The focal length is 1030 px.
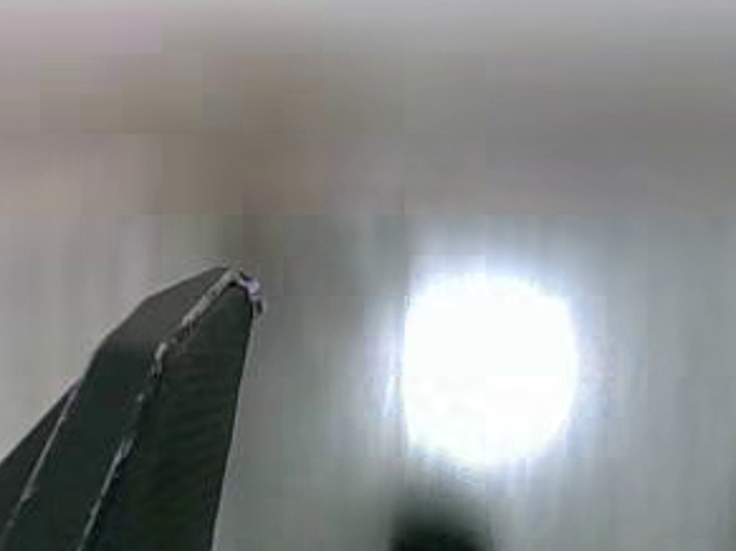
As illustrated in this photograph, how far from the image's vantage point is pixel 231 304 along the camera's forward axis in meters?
0.101

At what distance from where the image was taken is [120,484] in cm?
7.8

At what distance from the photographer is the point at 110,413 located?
0.080 meters

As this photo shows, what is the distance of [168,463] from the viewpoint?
0.279ft
